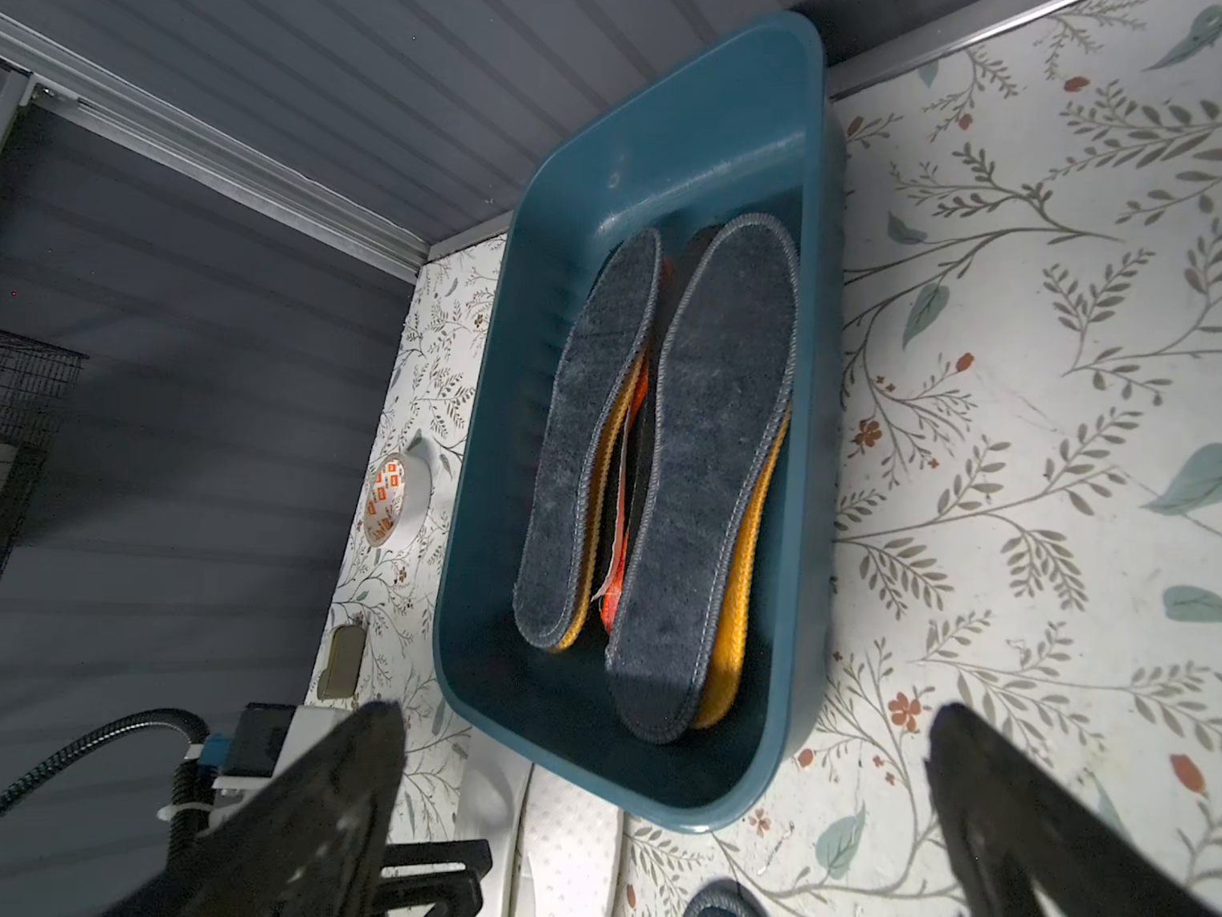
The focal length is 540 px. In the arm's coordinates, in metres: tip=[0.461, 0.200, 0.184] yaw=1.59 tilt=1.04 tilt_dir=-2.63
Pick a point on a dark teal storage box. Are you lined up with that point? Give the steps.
Dark teal storage box: at (722, 141)
Where the gripper would land if lowered vertically: (941, 701)
Offset right in the image ≈ -0.063 m
Offset up in the image ≈ 0.292 m
Image right, in the arm's axes = (cos(yaw), sin(yaw)) = (cos(1.59), sin(1.59)) = (-0.019, 1.000)
Image up, in the arm's axes = (-sin(yaw), cos(yaw)) = (-1.000, -0.019)
Move = offset right × image right + offset up × image up = -0.063 × (-0.019, 1.000) + 0.292 × (-1.000, -0.019) = (-0.291, -0.069) m
Target = tip + move = (0.461, 0.200) + (-0.291, -0.069) = (0.170, 0.131) m
Length of the move = √((-0.291)² + (-0.069)²) = 0.299 m
Lined up (within 0.02 m)? 0.299 ≥ 0.02, so no
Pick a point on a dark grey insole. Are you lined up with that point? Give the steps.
Dark grey insole: at (728, 352)
Where the gripper would land if lowered vertically: (941, 701)
Offset right in the image ≈ -0.066 m
Offset up in the image ≈ 0.153 m
Image right, in the arm's axes = (cos(yaw), sin(yaw)) = (cos(1.59), sin(1.59)) = (-0.019, 1.000)
Image up, in the arm's axes = (-sin(yaw), cos(yaw)) = (-1.000, -0.019)
Move = offset right × image right + offset up × image up = -0.066 × (-0.019, 1.000) + 0.153 × (-1.000, -0.019) = (-0.152, -0.069) m
Target = tip + move = (0.461, 0.200) + (-0.152, -0.069) = (0.309, 0.131) m
Length of the move = √((-0.152)² + (-0.069)²) = 0.167 m
Lined up (within 0.02 m)? 0.167 ≥ 0.02, so no
